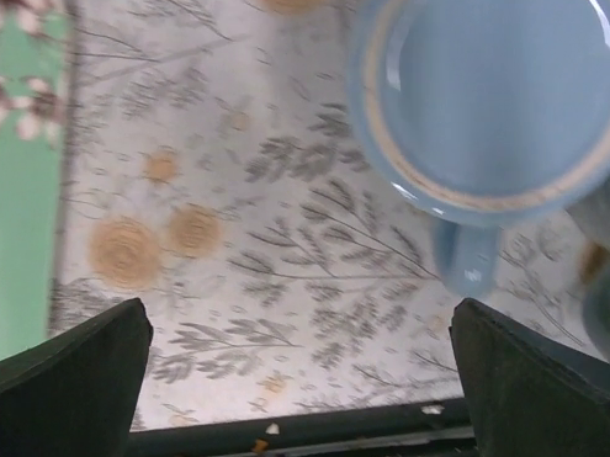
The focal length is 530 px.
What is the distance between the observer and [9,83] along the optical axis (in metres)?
0.274

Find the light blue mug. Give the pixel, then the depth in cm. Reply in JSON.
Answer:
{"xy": [502, 68], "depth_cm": 17.7}

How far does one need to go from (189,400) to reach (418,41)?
0.234 m

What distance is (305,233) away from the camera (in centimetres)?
28.1

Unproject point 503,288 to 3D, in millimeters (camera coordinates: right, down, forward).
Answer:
(104, 32, 278)

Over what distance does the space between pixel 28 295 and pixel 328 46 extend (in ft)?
0.700

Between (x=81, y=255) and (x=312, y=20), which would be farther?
(x=81, y=255)

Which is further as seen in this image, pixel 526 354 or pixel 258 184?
pixel 258 184

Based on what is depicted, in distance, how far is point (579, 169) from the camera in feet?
0.591

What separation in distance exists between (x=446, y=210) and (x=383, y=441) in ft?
0.581

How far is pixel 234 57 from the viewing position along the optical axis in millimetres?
266

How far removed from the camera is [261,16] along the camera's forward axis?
26.1 cm

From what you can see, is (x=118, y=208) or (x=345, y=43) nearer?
(x=345, y=43)

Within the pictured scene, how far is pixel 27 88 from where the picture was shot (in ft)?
0.898

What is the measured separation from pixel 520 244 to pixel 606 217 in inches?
2.46

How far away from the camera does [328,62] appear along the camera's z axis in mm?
262

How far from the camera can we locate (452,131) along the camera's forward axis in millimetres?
183

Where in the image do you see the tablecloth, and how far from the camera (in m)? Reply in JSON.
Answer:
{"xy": [268, 216], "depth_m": 0.281}

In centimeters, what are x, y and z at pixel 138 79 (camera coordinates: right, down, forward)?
(-8.5, -7.6, 27.2)
